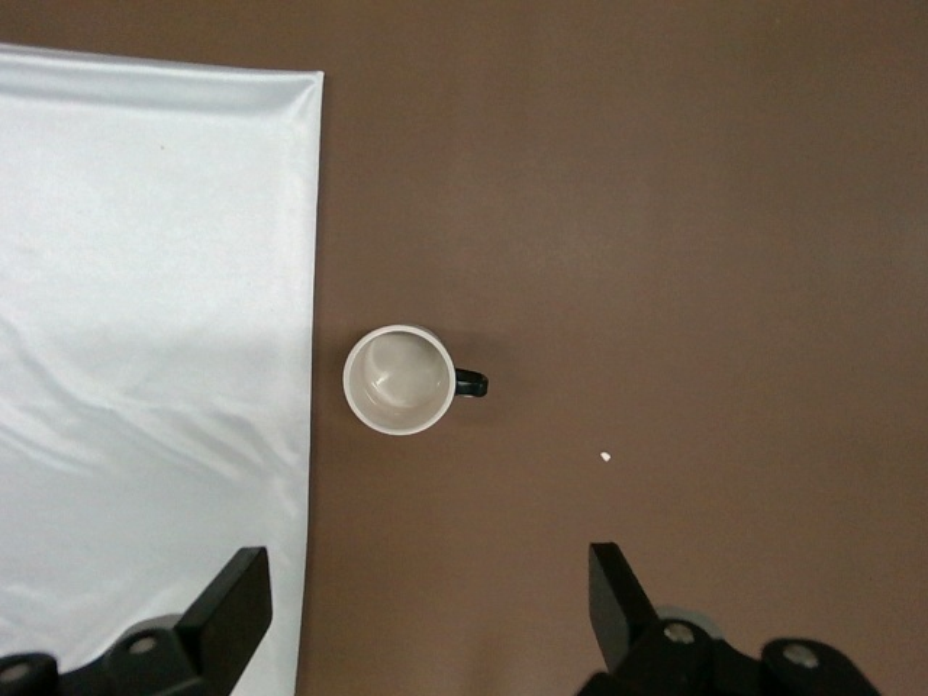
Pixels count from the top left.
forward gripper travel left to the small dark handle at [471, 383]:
33.4 centimeters.
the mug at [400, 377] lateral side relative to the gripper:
Left.
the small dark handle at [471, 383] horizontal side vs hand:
Right.
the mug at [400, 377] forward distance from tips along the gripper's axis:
39.9 centimeters.
